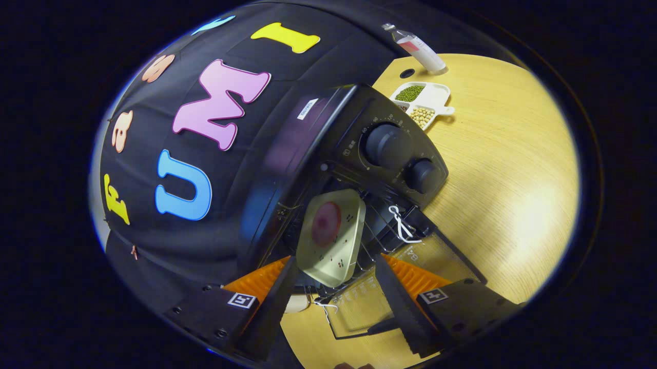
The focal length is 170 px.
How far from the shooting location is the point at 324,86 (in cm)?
51.9

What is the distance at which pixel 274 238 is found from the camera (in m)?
0.129

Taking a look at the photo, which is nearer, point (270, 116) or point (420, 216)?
point (420, 216)

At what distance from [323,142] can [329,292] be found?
0.275m

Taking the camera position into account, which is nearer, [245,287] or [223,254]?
[245,287]

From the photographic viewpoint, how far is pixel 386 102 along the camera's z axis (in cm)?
9.9

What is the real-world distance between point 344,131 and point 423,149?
83mm

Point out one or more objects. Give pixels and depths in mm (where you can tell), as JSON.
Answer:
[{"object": "toaster oven", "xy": [328, 169], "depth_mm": 113}, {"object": "bean tray", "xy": [423, 102], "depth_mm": 256}, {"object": "wooden table", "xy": [513, 169]}, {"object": "square plate", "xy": [331, 236]}]

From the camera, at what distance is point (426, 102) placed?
0.821 ft

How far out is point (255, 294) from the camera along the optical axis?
7.7cm

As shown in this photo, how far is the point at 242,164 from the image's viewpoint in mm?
558

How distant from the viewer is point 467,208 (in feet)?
0.555

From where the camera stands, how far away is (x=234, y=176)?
56.6 centimetres

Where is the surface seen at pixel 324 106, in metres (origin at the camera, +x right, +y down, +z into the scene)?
(-0.007, -0.075, 0.114)

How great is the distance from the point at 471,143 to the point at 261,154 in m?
0.618

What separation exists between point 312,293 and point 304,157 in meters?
0.283

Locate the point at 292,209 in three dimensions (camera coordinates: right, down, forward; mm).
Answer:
(-30, 15, 120)

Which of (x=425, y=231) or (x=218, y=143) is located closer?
(x=425, y=231)
